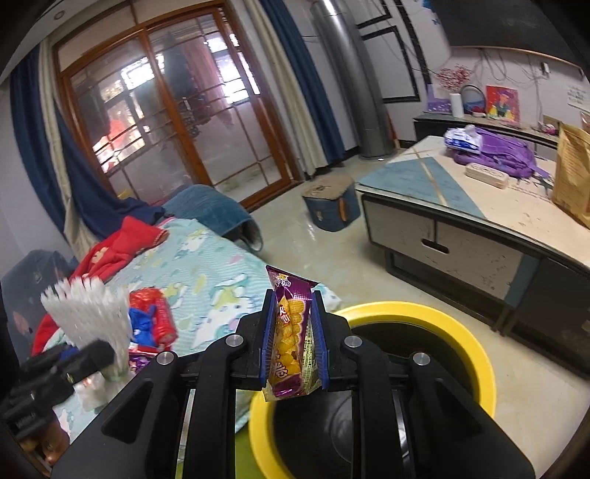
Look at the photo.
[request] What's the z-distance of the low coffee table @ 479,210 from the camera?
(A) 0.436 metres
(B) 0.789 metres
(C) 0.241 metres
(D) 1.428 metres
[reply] (A) 0.436 metres
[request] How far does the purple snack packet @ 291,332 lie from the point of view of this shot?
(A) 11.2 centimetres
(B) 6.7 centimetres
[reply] (A) 11.2 centimetres
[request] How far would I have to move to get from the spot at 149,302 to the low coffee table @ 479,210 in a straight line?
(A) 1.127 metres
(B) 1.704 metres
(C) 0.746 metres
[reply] (C) 0.746 metres
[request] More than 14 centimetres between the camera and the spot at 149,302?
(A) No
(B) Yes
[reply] (B) Yes
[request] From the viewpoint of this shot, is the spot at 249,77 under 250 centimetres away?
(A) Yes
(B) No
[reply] (A) Yes
